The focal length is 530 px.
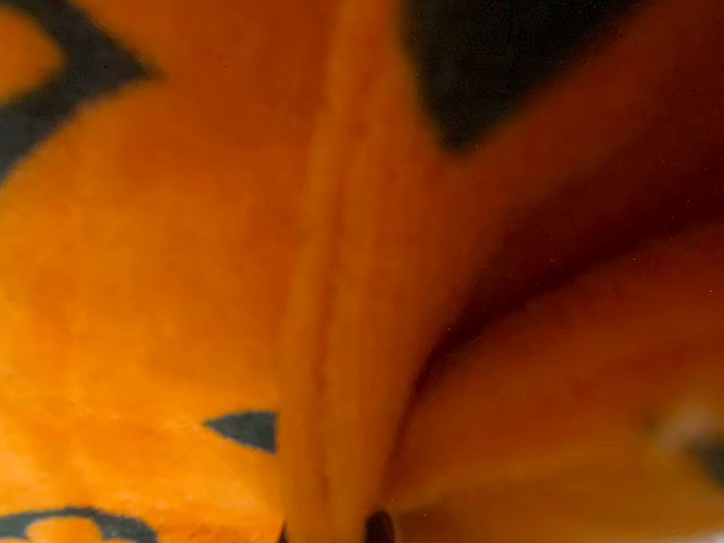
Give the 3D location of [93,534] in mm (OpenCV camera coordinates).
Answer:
(-66, 59, 135)

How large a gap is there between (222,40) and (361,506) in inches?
2.56

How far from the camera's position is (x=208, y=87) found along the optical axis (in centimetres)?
5.3

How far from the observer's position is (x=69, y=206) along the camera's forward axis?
0.203 ft

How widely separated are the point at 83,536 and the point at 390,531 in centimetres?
9.2

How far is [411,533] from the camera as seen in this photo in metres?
0.101

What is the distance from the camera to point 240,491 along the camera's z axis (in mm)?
120

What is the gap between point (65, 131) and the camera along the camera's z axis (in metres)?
0.054

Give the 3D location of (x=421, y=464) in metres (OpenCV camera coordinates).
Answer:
(0.009, 0.028, 0.089)

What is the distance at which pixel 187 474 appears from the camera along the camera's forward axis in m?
0.115

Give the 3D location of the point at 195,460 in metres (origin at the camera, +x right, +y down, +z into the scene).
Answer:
(-0.034, 0.035, 0.110)

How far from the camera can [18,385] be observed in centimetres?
8.7

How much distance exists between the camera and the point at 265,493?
11.9 cm

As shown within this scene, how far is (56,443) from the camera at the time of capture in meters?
0.102
